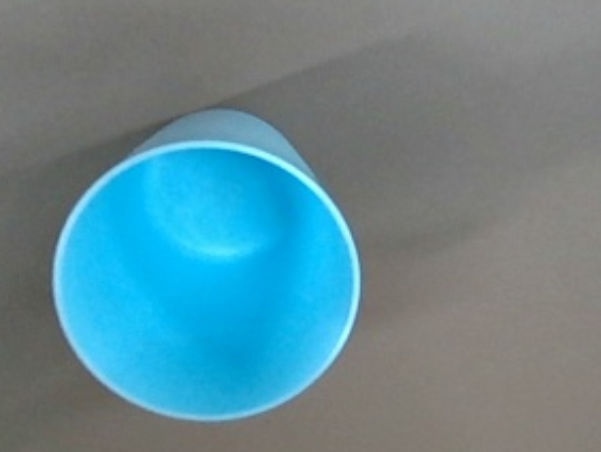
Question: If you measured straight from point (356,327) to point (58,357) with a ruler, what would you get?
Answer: 108mm

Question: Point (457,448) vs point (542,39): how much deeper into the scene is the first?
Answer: 57mm

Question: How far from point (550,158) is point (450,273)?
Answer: 54mm

